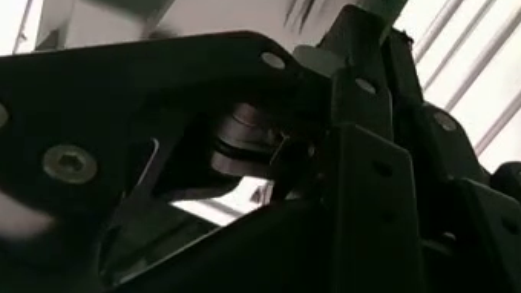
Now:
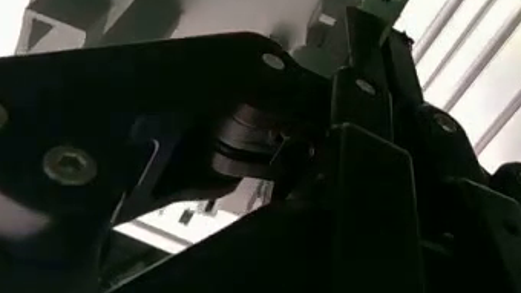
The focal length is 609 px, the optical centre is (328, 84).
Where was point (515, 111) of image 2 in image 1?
out of view
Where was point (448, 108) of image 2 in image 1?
[498, 45]
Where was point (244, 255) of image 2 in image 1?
on the gripper
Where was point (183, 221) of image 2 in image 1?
hidden
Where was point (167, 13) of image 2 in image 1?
out of view
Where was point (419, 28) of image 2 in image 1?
out of view
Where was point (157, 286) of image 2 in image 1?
on the gripper
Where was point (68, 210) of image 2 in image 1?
on the gripper
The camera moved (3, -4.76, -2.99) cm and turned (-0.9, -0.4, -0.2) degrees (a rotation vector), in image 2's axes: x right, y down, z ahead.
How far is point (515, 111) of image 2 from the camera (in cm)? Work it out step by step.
In image 1: out of view, so can't triangulate
Estimated depth: about 42.4 cm
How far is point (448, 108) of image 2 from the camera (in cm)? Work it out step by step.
In image 1: (498, 45)
Lens distortion: small
Without the rotation = (498, 45) rotated by (0.9, 0.4, 0.2) degrees = (503, 36)
Parallax in y = 36 - 108 = -72 px
Pixels from centre = 36 - 84 = -48 px
Depth = (focal length * move down - pixels from centre * move ahead) / parallax = (609 * (-4.76) - (-48) * (-2.99)) / (-72) = (-2898.84 - 143.52) / (-72) = -3042.36 / (-72) = 42.3 cm
